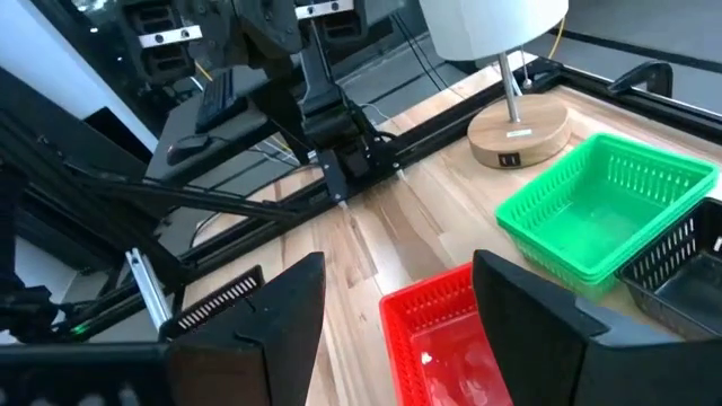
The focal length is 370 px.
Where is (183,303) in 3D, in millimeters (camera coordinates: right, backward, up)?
(-297, -584, -164)

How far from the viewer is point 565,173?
1.287 feet

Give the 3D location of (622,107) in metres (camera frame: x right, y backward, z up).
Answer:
(0.353, -0.496, 0.131)

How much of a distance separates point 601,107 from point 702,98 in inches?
61.82

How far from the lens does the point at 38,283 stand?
2434 mm

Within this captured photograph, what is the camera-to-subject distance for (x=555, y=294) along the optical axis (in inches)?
2.96

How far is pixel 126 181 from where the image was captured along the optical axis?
0.505 m

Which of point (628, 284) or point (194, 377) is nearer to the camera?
point (194, 377)

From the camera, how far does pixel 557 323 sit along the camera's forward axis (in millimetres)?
65

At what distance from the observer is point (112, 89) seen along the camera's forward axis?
294.9cm

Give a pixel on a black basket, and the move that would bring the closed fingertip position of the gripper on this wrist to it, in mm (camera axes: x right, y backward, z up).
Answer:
(676, 271), offset (267, -213, -43)

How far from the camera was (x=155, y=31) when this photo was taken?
268 mm

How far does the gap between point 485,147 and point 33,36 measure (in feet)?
11.308

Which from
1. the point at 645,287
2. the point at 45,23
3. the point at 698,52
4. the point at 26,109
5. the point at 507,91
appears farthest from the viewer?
the point at 45,23

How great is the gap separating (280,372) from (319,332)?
0.095 feet

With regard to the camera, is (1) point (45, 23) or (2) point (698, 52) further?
(1) point (45, 23)

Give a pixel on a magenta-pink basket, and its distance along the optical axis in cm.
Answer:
(442, 336), 35.7 cm

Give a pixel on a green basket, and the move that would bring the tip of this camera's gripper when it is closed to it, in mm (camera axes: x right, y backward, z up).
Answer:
(604, 214), offset (244, -277, 5)

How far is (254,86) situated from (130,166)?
105.89 inches

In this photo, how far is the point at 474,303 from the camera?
358 millimetres
